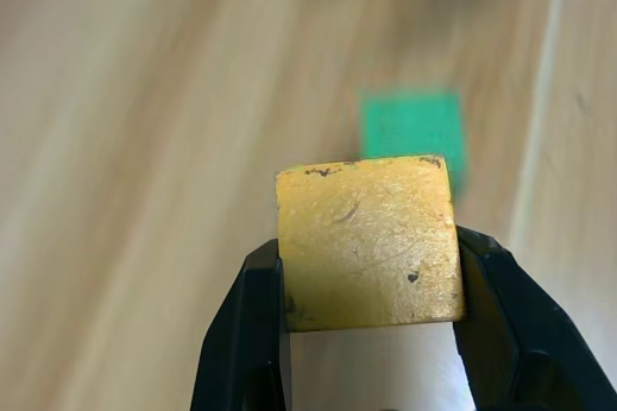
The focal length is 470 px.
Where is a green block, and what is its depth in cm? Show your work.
Position in the image: (402, 124)
Opposite edges: (361, 143), (464, 143)
Size in the image = 464 - 361 = 103 px
True size ≈ 4.0 cm
Distance = focal length * true size / size in the image = 470 * 4.0 / 103 = 18.3 cm
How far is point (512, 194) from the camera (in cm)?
25.3
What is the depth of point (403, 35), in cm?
29.8
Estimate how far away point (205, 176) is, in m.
0.290
